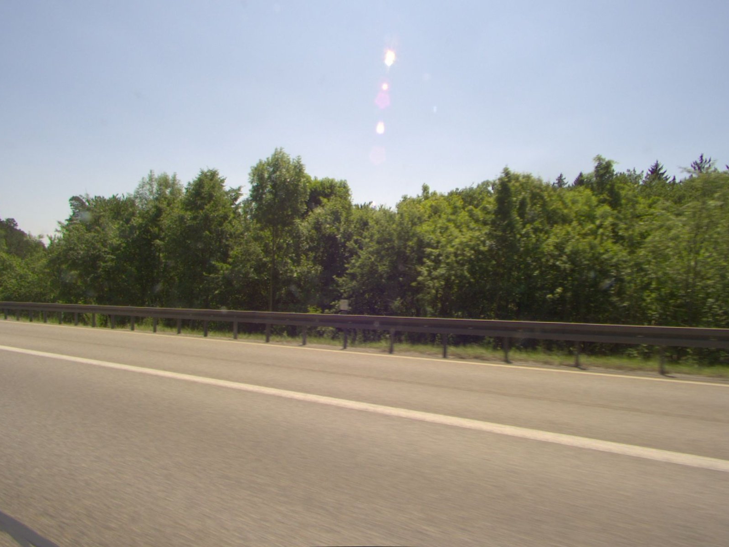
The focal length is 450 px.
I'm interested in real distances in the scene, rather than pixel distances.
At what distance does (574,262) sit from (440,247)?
196 inches

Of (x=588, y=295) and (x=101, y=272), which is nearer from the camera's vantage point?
(x=588, y=295)

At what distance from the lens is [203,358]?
9051 millimetres

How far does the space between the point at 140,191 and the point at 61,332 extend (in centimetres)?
1682

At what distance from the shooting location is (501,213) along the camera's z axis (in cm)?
1577

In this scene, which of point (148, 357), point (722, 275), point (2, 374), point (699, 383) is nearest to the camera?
point (699, 383)

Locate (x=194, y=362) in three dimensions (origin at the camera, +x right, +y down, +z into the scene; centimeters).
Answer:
(-336, 168, 878)

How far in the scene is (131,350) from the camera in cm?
1019

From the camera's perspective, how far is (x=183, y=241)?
928 inches

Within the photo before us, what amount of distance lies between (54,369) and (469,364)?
7.48 meters

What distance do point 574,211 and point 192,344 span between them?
14240 millimetres

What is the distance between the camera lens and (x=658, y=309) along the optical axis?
1638cm

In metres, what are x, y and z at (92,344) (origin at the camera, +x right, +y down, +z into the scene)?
(-6.92, 1.73, 11.30)

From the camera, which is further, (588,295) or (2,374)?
(588,295)

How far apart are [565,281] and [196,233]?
21270mm

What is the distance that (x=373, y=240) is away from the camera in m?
17.7

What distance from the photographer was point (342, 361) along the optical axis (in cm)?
868

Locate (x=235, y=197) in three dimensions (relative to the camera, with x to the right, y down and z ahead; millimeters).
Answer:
(-7569, -4299, 26307)

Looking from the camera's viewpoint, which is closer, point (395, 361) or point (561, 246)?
point (395, 361)

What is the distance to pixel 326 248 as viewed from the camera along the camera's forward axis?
790 inches

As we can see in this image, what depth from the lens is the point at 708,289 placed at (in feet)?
44.8

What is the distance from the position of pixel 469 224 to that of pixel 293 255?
7.30 m

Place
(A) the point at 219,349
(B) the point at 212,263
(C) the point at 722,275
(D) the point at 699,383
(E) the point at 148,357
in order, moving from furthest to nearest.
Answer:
(B) the point at 212,263 > (C) the point at 722,275 > (A) the point at 219,349 > (E) the point at 148,357 > (D) the point at 699,383
